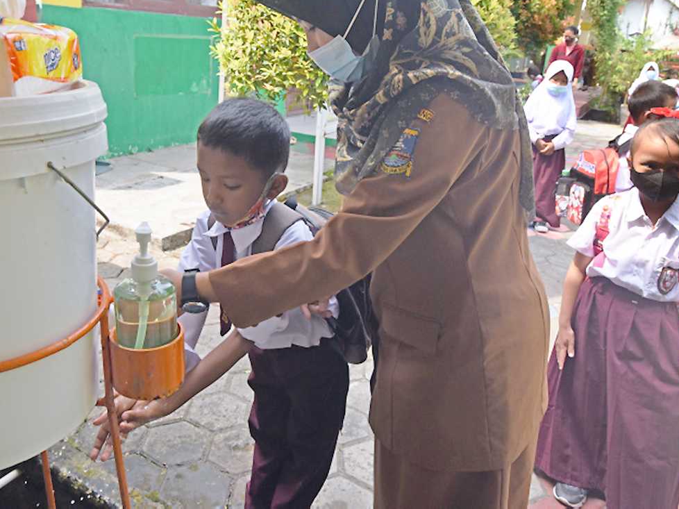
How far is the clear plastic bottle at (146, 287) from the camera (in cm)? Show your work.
Opposite edges: (142, 222), (151, 349)
Actual span ≈ 24.4 cm
Span in pixels = √((151 - 142)² + (349 - 222)²) = 127 px
Focal length ≈ 610 px
Distance from the camera = focal length × actual span / span in pixels = 610 × 24.4 / 127 = 117.2 cm
